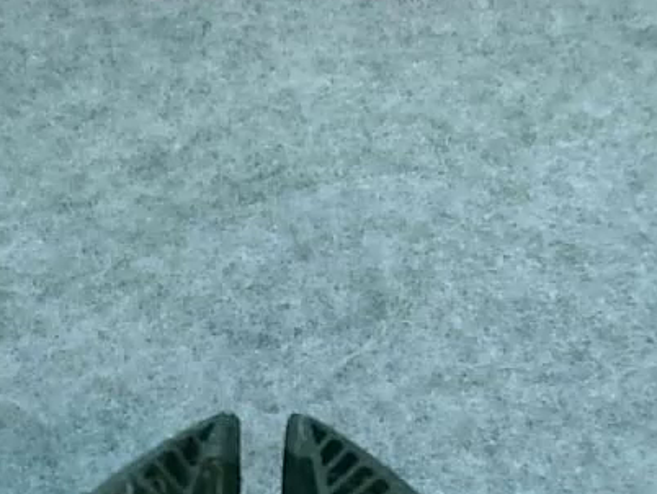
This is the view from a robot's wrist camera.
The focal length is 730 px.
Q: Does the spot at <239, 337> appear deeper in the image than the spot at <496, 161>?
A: no
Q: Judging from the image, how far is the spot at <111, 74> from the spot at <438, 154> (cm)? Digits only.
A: 9.6
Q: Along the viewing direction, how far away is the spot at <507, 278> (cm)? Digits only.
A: 18.9
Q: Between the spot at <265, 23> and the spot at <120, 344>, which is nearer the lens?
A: spot at <120, 344>
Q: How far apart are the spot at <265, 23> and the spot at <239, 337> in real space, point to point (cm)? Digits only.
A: 10.3
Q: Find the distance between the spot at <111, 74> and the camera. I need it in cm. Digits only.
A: 21.4
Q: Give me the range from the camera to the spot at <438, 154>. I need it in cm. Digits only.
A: 20.8
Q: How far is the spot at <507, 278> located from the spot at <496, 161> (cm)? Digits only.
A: 3.7
